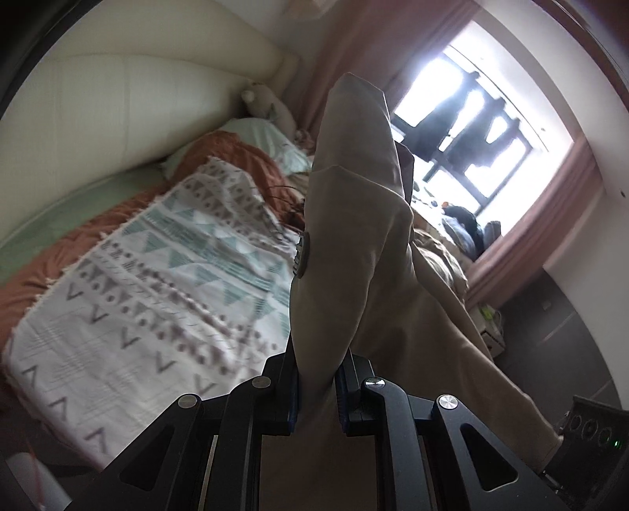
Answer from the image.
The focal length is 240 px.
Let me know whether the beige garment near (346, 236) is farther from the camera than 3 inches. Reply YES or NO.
YES
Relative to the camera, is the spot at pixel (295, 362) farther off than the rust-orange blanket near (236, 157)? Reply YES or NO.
NO
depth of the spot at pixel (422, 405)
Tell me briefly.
2.7 inches from the camera.
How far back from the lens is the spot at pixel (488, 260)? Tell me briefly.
Estimated at 62.3 inches.
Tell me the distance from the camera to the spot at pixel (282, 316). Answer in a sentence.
It's about 22.9 inches away.
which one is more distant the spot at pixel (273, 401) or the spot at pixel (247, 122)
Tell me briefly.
The spot at pixel (247, 122), by depth.
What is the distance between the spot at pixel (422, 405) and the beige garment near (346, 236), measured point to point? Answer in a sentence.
That's roughly 2.8 inches.
